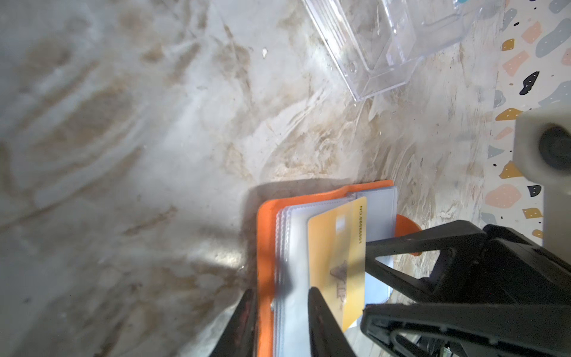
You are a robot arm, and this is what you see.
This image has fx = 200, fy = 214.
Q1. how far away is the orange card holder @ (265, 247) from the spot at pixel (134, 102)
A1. 7.6 cm.

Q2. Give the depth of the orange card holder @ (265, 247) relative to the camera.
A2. 9.8 cm.

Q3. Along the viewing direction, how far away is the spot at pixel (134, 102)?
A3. 6.9 cm.

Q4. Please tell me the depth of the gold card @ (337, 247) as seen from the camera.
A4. 12.2 cm.

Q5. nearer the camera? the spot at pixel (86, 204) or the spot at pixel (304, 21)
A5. The spot at pixel (86, 204).

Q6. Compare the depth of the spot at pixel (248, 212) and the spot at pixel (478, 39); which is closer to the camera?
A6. The spot at pixel (248, 212).

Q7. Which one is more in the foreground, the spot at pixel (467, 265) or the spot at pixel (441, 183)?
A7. The spot at pixel (467, 265).

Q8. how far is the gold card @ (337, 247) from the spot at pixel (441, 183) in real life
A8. 24.6 cm.

